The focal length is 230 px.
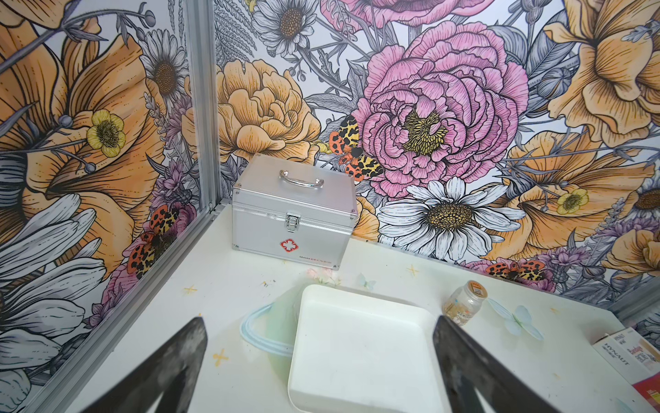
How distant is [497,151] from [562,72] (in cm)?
15.5

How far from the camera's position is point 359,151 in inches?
21.87

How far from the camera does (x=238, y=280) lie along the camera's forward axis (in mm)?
476

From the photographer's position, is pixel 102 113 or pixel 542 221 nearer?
pixel 102 113

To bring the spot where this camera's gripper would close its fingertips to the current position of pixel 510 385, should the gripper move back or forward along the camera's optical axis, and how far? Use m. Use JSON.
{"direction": "back", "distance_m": 0.033}

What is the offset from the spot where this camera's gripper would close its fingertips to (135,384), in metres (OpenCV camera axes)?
(-0.051, -0.004, -0.033)

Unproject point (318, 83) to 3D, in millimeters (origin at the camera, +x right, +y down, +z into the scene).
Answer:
(-10, -232, 493)

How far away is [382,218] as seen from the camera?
64.1 cm

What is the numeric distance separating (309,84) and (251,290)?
42.0cm

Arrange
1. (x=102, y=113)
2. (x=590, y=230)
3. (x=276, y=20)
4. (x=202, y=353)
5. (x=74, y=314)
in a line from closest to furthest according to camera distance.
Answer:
1. (x=202, y=353)
2. (x=102, y=113)
3. (x=74, y=314)
4. (x=276, y=20)
5. (x=590, y=230)

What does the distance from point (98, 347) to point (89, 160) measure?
0.280m

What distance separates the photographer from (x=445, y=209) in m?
0.595

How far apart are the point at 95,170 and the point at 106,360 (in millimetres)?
258

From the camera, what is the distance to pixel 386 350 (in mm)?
430

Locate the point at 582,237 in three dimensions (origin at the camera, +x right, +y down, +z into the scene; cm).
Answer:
(64.7, 8.9, 57.6)

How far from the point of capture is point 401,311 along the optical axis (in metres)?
0.477

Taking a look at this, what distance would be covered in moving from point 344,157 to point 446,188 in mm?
258

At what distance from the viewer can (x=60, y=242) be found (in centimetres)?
30.8

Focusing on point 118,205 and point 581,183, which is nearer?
point 118,205

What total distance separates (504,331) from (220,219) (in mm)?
714

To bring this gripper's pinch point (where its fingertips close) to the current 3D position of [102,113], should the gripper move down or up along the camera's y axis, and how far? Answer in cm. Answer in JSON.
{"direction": "up", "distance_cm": 16.4}

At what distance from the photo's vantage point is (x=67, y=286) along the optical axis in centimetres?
33.2

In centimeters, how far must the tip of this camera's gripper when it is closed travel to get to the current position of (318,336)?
37.5

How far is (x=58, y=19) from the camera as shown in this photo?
0.251 meters

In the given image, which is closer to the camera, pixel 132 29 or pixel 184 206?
pixel 132 29

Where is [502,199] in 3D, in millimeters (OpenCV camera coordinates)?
(431, -1, 557)

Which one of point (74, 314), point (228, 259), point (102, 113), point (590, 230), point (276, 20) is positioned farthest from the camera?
point (590, 230)
